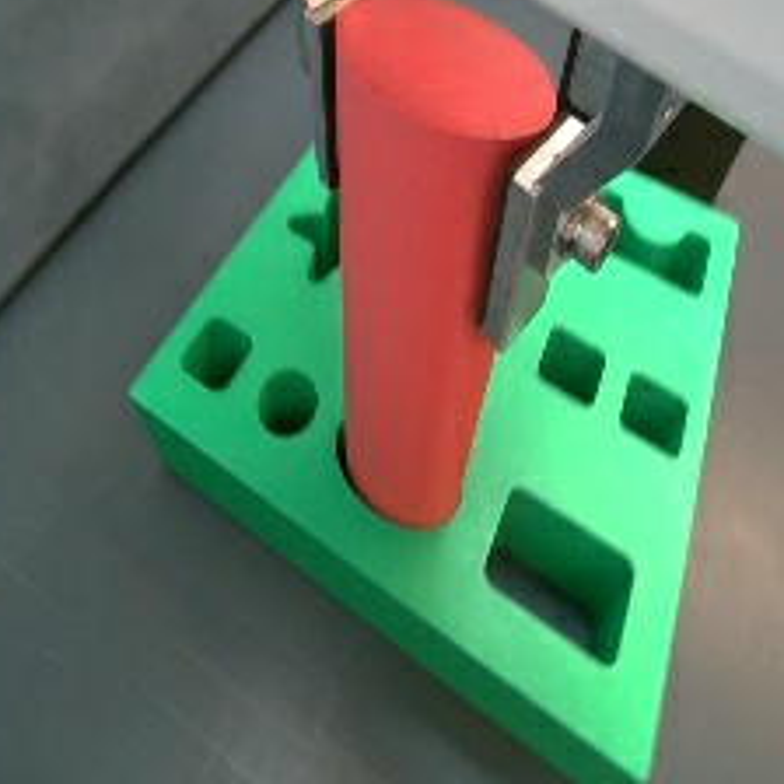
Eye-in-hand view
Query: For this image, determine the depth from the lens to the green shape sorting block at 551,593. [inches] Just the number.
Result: 9.9
